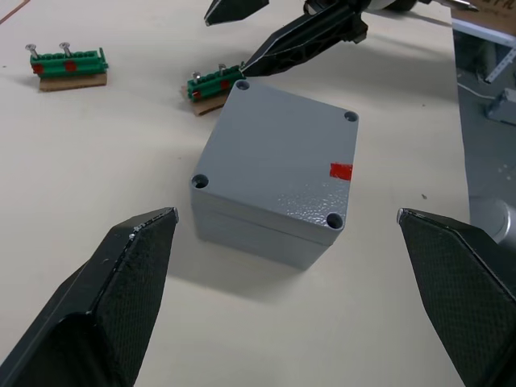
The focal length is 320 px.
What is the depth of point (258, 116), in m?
0.168
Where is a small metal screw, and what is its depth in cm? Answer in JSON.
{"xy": [31, 47], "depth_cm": 21.5}
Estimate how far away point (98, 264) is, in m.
0.064
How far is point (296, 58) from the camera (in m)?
0.210
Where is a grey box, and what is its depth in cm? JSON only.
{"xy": [271, 179], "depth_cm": 14.9}
